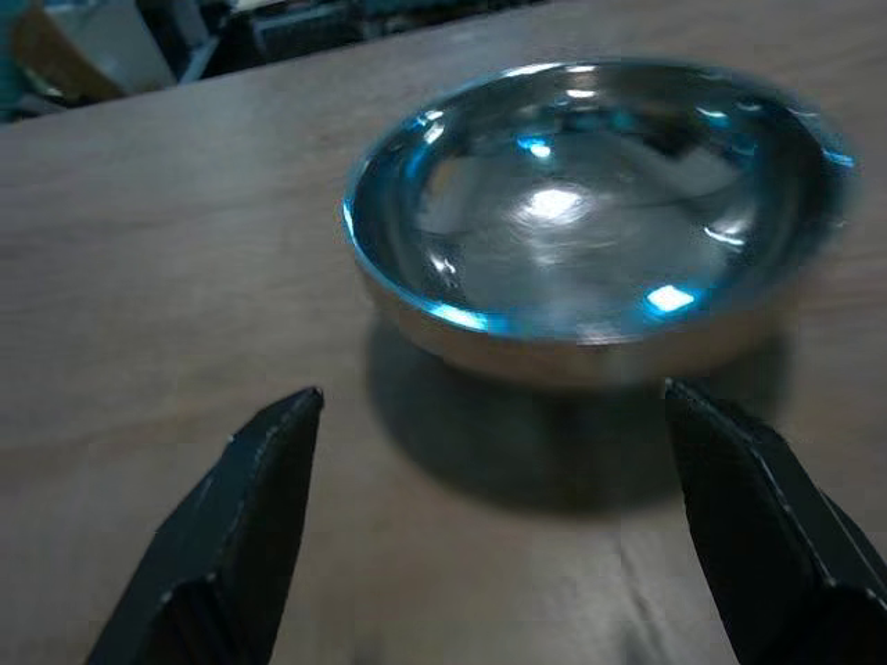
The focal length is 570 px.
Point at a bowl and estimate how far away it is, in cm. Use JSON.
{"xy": [611, 222], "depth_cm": 23.2}
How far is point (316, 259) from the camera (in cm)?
28.2
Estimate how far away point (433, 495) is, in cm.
17.6
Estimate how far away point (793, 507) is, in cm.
7.0
